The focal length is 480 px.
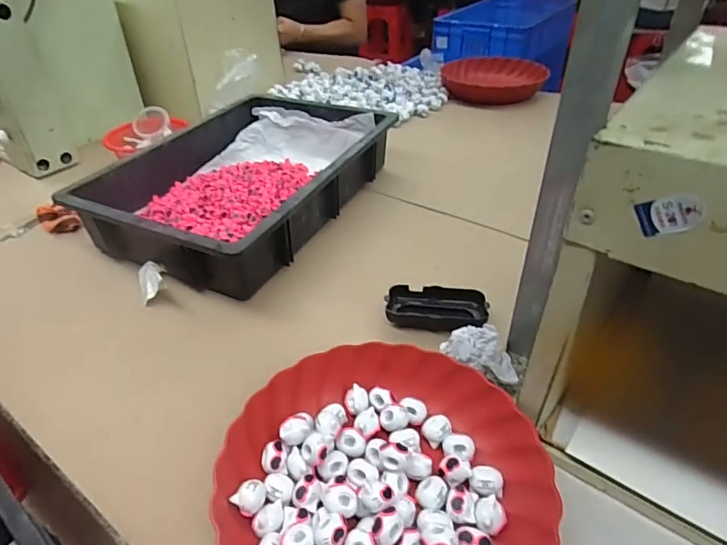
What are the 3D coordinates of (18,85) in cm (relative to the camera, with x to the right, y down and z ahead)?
(-57.6, -31.2, 76.9)

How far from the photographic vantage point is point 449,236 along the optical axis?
27.05 inches

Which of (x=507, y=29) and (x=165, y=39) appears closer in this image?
(x=165, y=39)

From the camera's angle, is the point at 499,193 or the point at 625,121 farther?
the point at 499,193

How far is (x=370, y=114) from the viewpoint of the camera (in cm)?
81.2

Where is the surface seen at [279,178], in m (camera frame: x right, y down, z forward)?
(-0.138, -0.154, 0.773)

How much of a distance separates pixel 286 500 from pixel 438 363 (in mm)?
174

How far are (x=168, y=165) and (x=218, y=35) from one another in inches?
17.30

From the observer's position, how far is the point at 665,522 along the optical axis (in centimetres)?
36.1

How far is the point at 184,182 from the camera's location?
2.541 feet

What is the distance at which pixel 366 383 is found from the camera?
451 millimetres

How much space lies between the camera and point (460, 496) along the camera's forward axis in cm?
36.3

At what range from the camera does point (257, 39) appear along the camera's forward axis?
1.085 metres

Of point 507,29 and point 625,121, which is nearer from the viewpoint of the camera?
point 625,121

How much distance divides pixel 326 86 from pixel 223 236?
2.107ft

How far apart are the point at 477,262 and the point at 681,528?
0.348 meters

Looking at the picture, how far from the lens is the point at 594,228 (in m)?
0.283

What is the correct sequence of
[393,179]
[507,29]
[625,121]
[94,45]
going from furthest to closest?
[507,29]
[94,45]
[393,179]
[625,121]

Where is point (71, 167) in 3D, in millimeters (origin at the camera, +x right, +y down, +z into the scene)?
(-560, -201, 888)

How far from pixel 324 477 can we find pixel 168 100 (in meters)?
0.937

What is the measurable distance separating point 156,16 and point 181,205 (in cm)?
51.2

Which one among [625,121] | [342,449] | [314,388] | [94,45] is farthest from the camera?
[94,45]

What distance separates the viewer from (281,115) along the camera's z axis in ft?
2.864
